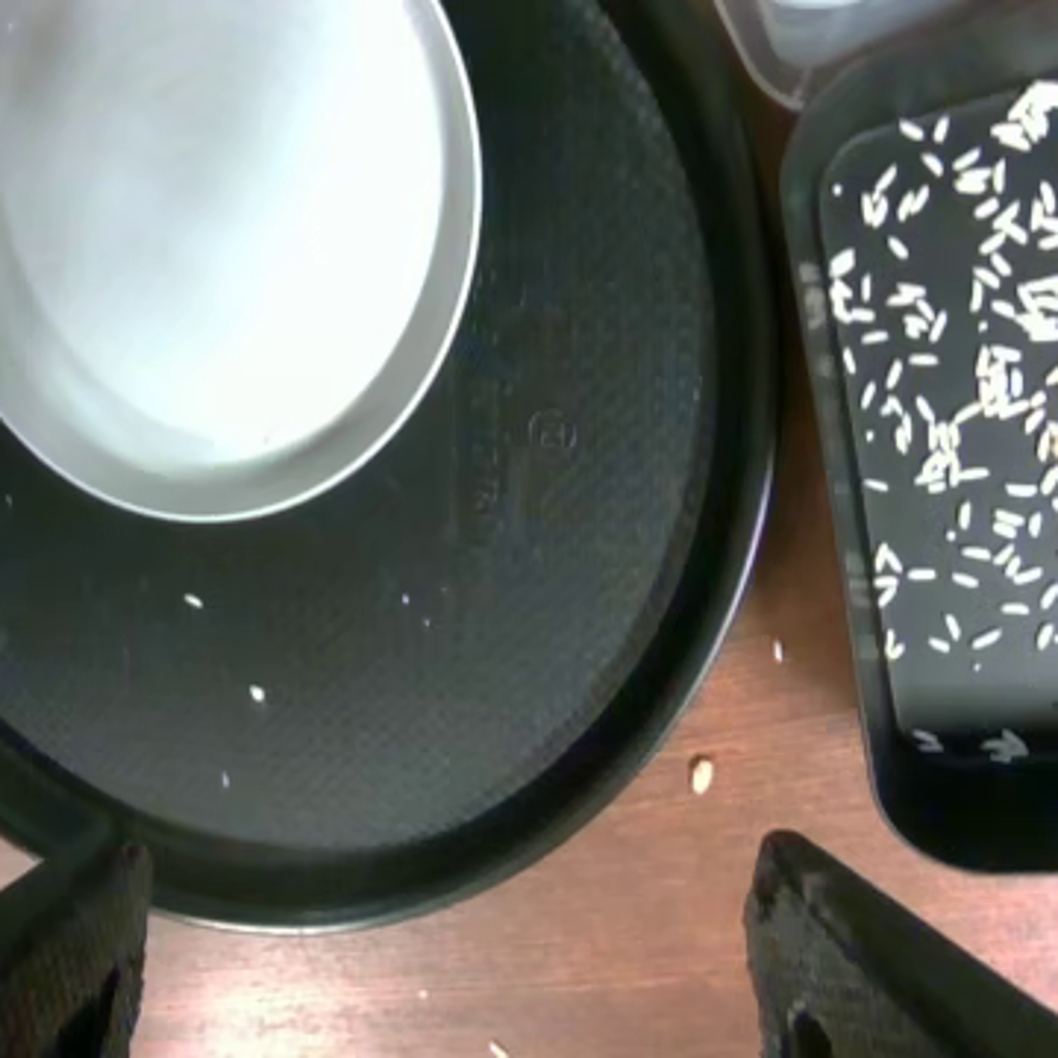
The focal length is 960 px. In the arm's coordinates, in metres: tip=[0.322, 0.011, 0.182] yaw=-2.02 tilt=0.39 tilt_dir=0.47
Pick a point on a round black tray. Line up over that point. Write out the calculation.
Round black tray: pixel (465, 615)
Spot straight below the gripper: (650, 526)
Gap right in the image ≈ -0.055 m
Gap up in the image ≈ -0.032 m
Image right, in the arm's axes = (cos(yaw), sin(yaw)) = (cos(-2.02), sin(-2.02)) = (-0.434, -0.901)
Image up, in the arm's axes = (-sin(yaw), cos(yaw)) = (0.901, -0.434)
Move = gap right × image right + gap up × image up = -0.055 × (-0.434, -0.901) + (-0.032) × (0.901, -0.434) = (-0.005, 0.063) m
Target = tip + move = (0.322, 0.011) + (-0.005, 0.063) = (0.317, 0.074) m
Distance to move = √((-0.005)² + 0.063²) = 0.063 m
Already lined up (within 0.02 m)? 0.063 ≥ 0.02, so no
